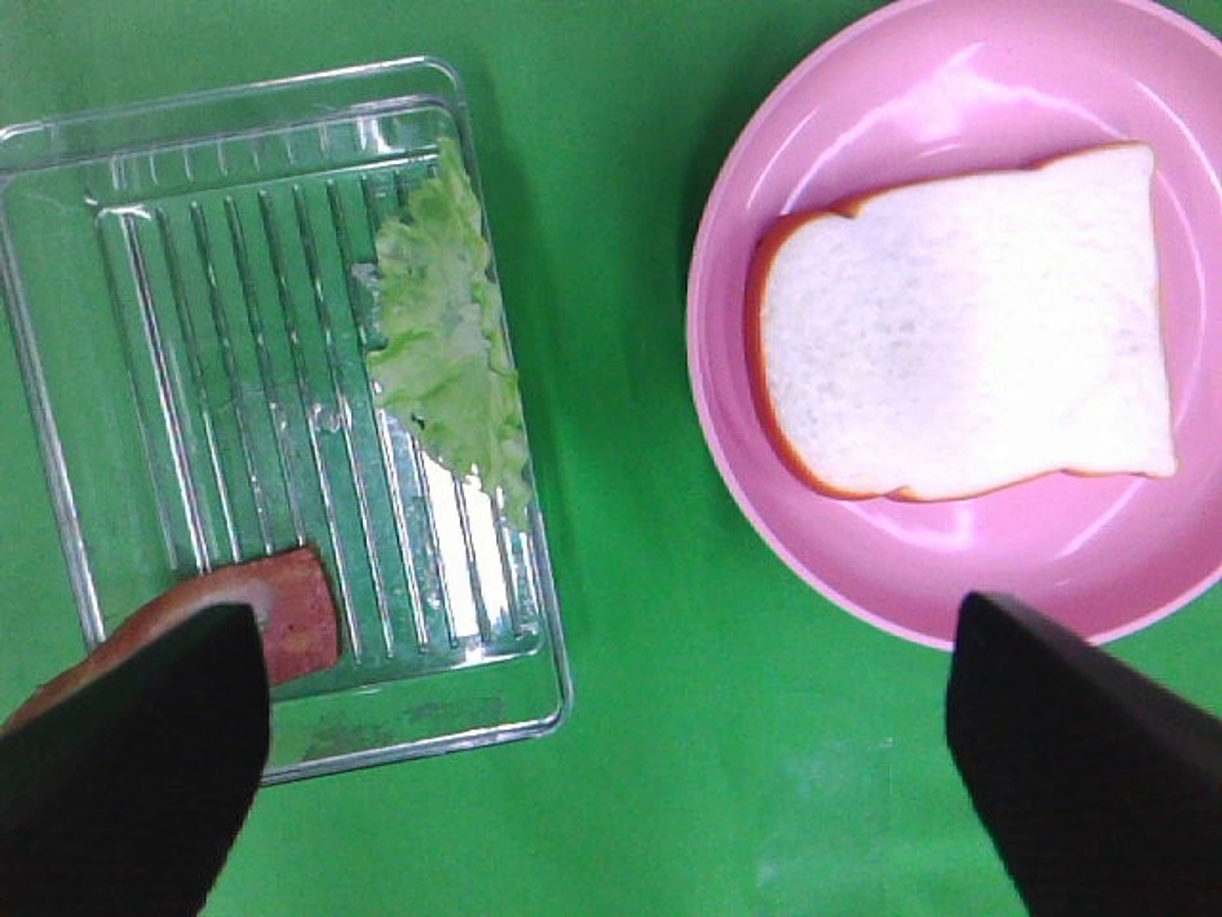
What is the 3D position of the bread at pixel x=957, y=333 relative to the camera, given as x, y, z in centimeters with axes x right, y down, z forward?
(10.9, -2.6, 29.6)
